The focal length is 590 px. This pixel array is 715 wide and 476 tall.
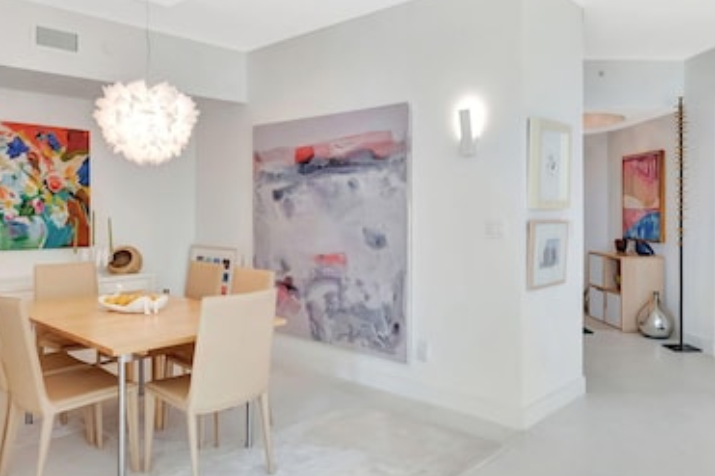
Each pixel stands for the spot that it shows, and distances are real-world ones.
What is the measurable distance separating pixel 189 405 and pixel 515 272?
1946 millimetres

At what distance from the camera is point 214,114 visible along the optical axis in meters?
5.45

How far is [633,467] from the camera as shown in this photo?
116 inches

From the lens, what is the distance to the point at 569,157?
3.83 metres

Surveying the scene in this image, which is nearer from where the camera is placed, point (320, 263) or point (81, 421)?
point (81, 421)

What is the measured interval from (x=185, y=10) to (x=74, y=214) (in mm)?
1993

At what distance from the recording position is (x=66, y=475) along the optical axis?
2798 millimetres

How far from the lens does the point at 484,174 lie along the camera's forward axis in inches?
141

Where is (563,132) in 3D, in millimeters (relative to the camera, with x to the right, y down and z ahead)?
(1297, -670, 3739)

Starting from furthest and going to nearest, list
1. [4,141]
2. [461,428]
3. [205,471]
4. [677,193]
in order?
1. [677,193]
2. [4,141]
3. [461,428]
4. [205,471]

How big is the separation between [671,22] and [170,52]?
380 centimetres

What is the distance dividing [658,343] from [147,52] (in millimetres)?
5107

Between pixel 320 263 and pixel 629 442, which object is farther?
pixel 320 263

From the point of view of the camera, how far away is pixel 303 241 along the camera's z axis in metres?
4.62

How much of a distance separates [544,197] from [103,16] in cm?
332

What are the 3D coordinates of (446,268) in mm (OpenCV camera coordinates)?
(565, 196, 3795)

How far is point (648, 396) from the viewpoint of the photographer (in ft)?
13.2

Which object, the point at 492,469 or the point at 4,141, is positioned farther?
the point at 4,141

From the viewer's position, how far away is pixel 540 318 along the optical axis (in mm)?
3616

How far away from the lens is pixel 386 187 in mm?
4081

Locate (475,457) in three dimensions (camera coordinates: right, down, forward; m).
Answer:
(0.60, 1.13, 3.05)

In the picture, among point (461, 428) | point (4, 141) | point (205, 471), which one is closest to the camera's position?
point (205, 471)

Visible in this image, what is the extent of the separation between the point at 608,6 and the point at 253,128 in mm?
2874
